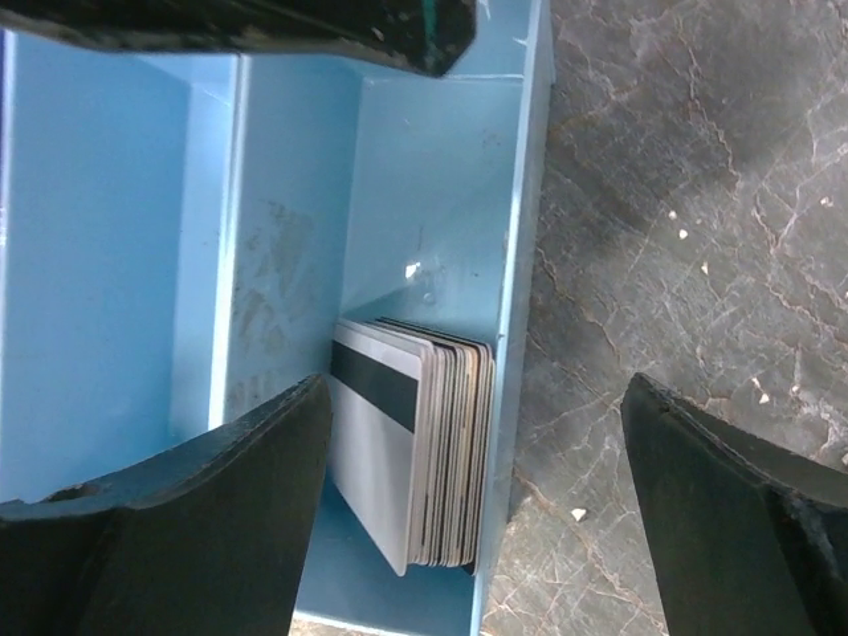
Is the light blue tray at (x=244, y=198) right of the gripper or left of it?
left
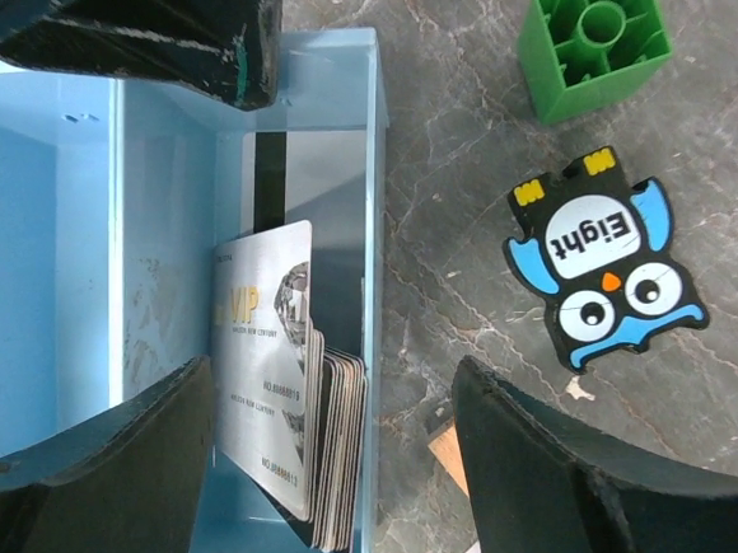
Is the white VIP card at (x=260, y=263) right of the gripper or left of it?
left
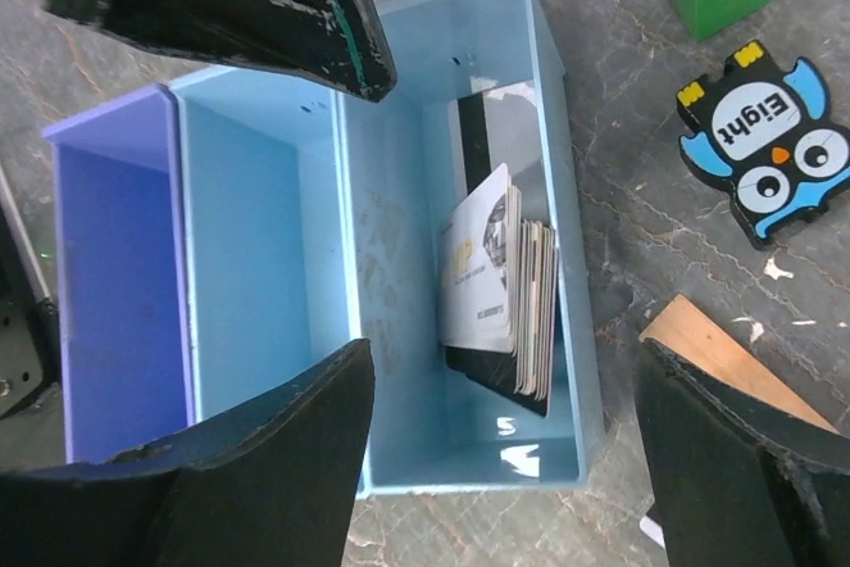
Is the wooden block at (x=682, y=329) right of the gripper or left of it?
right
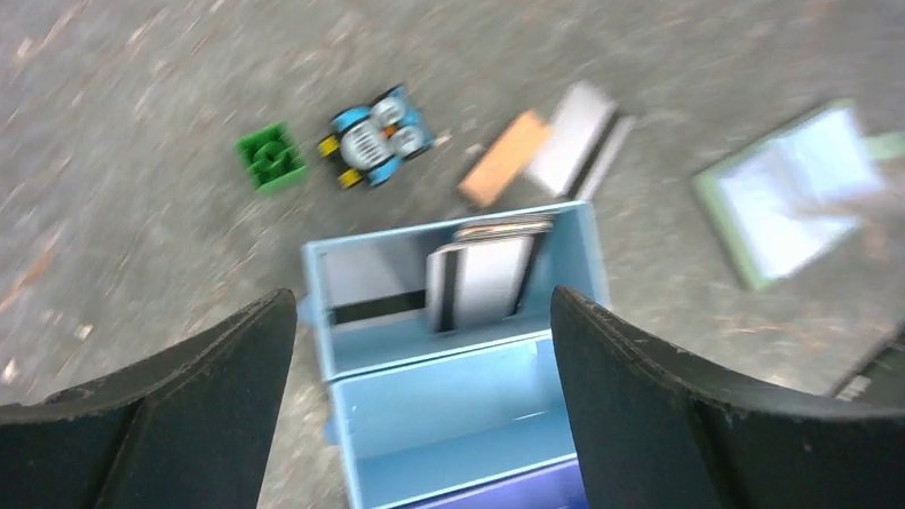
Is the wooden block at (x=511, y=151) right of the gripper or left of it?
right
